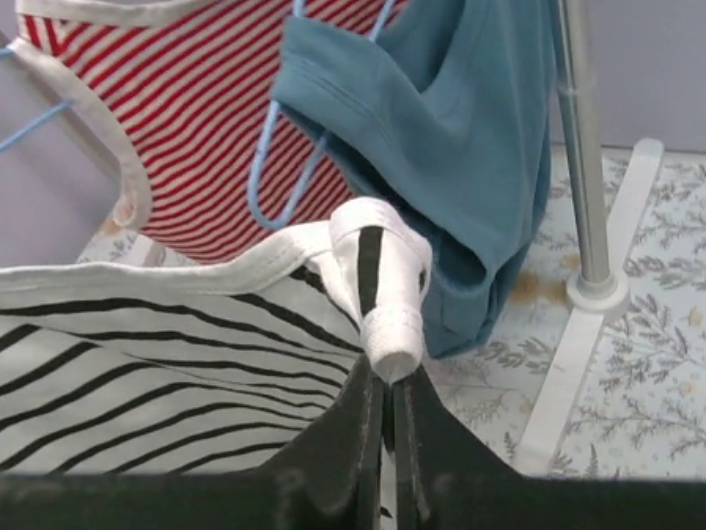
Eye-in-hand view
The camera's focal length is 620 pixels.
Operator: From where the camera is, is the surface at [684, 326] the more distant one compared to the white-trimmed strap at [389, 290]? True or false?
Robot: true
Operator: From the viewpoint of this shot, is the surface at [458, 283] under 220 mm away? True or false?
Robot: false
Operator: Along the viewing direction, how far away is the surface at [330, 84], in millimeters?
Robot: 277 mm
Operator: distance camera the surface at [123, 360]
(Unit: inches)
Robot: 7.7 in
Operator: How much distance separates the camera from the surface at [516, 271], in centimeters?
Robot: 60.9 cm
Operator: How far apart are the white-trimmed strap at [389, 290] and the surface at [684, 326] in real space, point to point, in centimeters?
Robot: 50.0 cm
